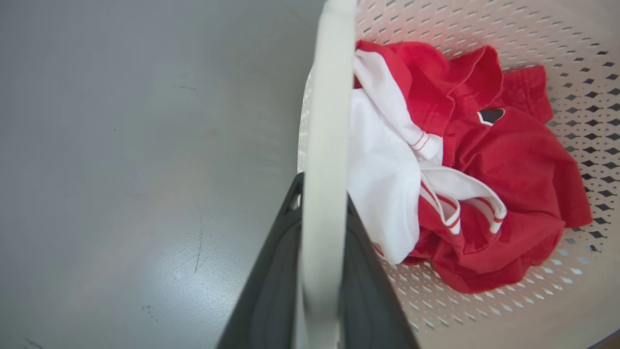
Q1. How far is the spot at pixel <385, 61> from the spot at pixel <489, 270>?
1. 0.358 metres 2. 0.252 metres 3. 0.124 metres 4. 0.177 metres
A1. 4.

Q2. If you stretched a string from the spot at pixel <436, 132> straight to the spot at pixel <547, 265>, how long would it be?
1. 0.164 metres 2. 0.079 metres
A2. 1.

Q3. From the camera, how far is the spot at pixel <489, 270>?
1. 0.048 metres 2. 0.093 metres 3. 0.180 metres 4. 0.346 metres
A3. 3.

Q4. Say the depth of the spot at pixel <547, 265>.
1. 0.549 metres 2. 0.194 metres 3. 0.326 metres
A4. 2.

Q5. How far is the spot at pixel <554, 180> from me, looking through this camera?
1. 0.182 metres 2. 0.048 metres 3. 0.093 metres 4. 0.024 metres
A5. 1.

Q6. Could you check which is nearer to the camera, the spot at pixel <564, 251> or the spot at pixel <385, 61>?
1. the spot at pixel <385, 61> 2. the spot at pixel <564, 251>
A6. 1.

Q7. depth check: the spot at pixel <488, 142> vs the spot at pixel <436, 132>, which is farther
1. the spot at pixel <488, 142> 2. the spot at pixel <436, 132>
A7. 1.

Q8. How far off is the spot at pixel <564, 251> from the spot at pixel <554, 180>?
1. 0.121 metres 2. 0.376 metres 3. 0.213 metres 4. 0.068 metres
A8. 4.

